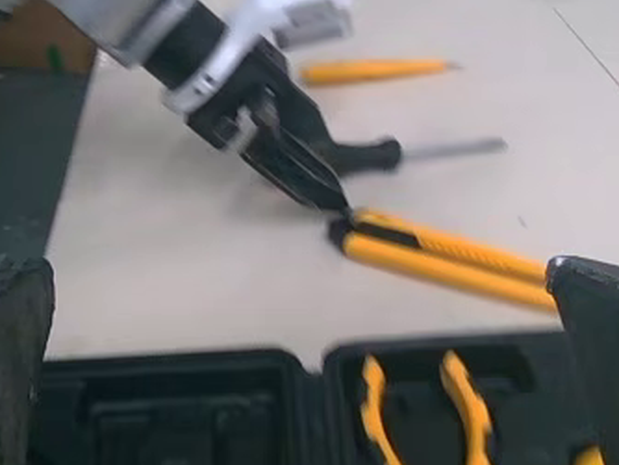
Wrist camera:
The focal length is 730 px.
- Am I right that the spot at pixel (x=247, y=447) is closer to the camera than the spot at pixel (x=616, y=391), or not?
- No
- Which of the spot at pixel (x=304, y=210) or the spot at pixel (x=454, y=328) is the shorter distance from the camera?
- The spot at pixel (x=454, y=328)
- What's the depth to the spot at pixel (x=95, y=145)? Measure in m. No need to be exact.
- 0.47 metres
- Does the camera see the spot at pixel (x=321, y=12) at a greater distance than the spot at pixel (x=165, y=414)?
- Yes
- Find the real distance, not the image one, between the spot at pixel (x=304, y=210) and the spot at pixel (x=95, y=145). Measure in m. No need to be exact.
- 0.16 metres
- The spot at pixel (x=321, y=12) is how far from the spot at pixel (x=165, y=414)? Measure in m. No need to be exact.
- 0.21 metres
